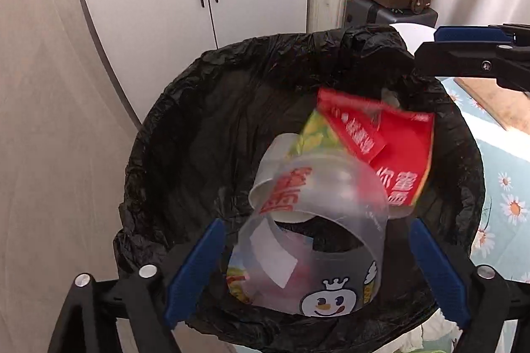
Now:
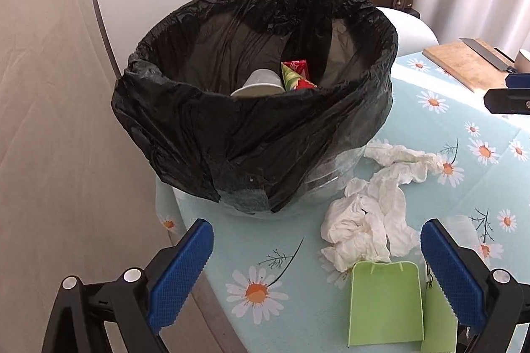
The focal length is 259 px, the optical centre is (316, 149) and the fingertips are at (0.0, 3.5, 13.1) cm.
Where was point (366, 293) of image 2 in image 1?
out of view
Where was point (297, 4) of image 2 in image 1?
[337, 65]
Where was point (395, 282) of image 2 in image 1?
out of view
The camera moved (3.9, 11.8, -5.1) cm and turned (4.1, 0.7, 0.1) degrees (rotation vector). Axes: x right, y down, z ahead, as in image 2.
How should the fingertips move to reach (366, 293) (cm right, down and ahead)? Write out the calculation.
Same point in image 1: out of view, so can't triangulate
Estimated depth ≈ 20.6 cm
Right of the camera ≈ 4.6 cm
Down from the camera ≈ 13.1 cm
From the fingertips = (right, down, depth) − fingertips = (4.6, 13.1, 20.6) − (0.0, 3.5, 13.1) = (4.6, 9.6, 7.5) cm
Would closing now pinch that exact spot? no
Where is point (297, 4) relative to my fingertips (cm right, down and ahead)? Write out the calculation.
Same point in image 1: (337, 65)
Lens distortion: too large to triangulate
Estimated depth ≈ 28.6 cm
Right of the camera ≈ -2.3 cm
Down from the camera ≈ -18.0 cm
From the fingertips = (right, down, depth) − fingertips = (-2.3, -18.0, 28.6) − (0.0, 3.5, 13.1) = (-2.3, -21.5, 15.5) cm
Would closing now pinch that exact spot? no
